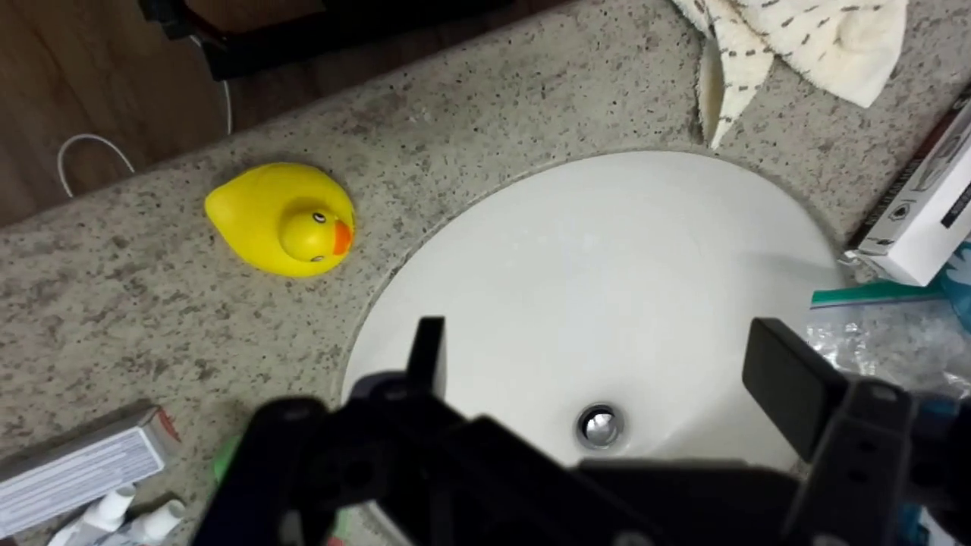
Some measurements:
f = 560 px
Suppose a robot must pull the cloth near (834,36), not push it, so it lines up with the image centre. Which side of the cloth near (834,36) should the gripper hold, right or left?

Left

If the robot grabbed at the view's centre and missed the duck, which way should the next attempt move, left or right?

Left

